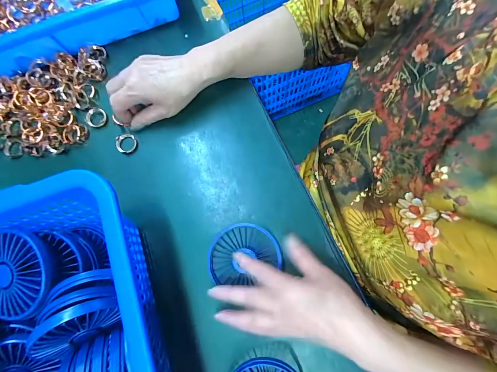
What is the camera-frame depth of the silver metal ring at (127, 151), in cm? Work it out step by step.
Edge pixels: (115, 144), (138, 144)
Real size across the line of sight ≈ 3.2 cm
Size in pixels = 138 − 115 = 23 px
Focal length ≈ 250 px
Depth = focal length × real size ÷ size in pixels = 250 × 3.2 ÷ 23 = 34.8 cm
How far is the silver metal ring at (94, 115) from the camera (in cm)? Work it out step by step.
Edge pixels: (85, 118), (107, 118)
Real size across the line of sight ≈ 3.2 cm
Size in pixels = 107 − 85 = 22 px
Depth = focal length × real size ÷ size in pixels = 250 × 3.2 ÷ 22 = 36.4 cm
